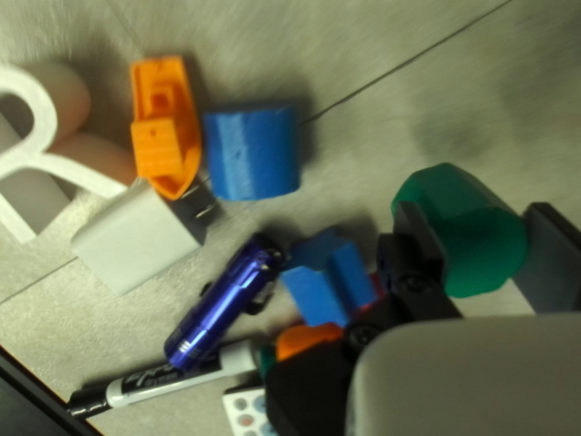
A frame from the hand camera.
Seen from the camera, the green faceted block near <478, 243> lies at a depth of 5.8 inches.
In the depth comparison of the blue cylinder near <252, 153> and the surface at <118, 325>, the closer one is the blue cylinder near <252, 153>.
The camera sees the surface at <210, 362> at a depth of 10.3 inches.
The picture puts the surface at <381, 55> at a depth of 8.2 inches.
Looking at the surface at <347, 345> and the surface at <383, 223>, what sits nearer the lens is the surface at <347, 345>.
